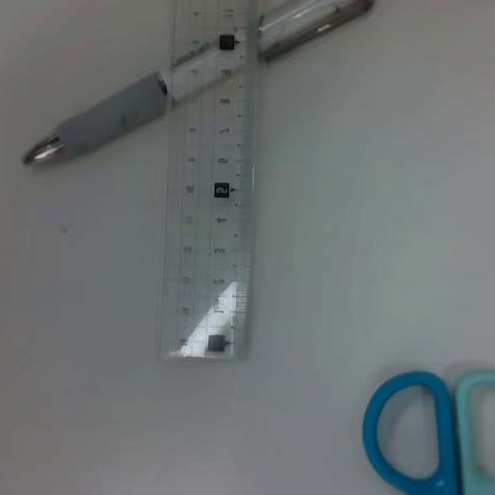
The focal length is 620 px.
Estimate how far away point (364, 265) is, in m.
0.203
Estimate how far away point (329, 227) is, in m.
0.207
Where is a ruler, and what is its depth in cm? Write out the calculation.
Pixel: (207, 255)
Edge pixels: (167, 178), (252, 180)
Apparent size = √((252 - 167)² + (180 - 178)²) = 85 px
Actual size ≈ 2.9 cm
Distance = focal length × actual size / apparent size = 620 × 2.9 / 85 = 21.2 cm
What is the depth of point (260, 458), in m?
0.195
